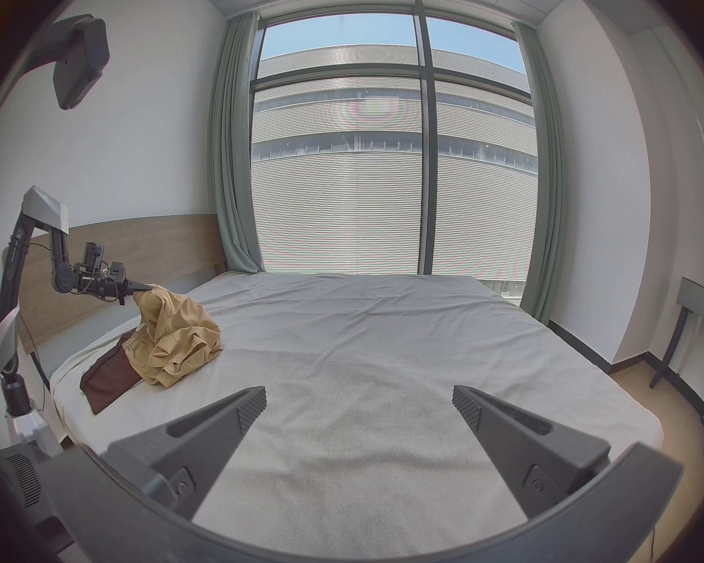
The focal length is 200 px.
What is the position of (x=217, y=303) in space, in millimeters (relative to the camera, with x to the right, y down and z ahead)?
(-671, 107, 896)

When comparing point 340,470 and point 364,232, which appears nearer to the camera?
point 340,470

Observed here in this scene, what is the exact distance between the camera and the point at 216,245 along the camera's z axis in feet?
4.672

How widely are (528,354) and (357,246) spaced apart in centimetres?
130.0

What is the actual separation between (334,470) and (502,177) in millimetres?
1910

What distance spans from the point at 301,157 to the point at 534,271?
2.032m

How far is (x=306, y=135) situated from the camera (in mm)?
1345

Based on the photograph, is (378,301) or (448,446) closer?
(448,446)

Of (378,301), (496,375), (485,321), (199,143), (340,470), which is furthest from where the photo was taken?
(199,143)

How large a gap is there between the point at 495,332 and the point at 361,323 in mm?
506

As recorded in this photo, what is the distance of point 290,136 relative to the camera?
134.7cm

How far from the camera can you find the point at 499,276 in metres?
1.427

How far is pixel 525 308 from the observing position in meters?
1.334

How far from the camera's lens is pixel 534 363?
43.2 cm

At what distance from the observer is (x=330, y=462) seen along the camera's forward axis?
261 mm

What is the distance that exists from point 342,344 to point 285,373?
7.75 inches

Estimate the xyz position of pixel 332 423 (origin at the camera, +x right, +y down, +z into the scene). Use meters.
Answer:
(-0.040, 0.276, 0.340)

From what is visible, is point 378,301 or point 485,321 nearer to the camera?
point 485,321

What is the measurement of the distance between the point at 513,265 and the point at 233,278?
2.204 meters

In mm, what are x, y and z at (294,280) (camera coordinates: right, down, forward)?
(-383, -9, 1314)

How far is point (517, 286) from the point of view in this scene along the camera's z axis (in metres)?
1.428

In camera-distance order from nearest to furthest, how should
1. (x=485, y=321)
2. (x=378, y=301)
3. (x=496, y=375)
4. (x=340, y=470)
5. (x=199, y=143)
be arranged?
(x=340, y=470) < (x=496, y=375) < (x=485, y=321) < (x=378, y=301) < (x=199, y=143)

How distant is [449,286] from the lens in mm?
1165
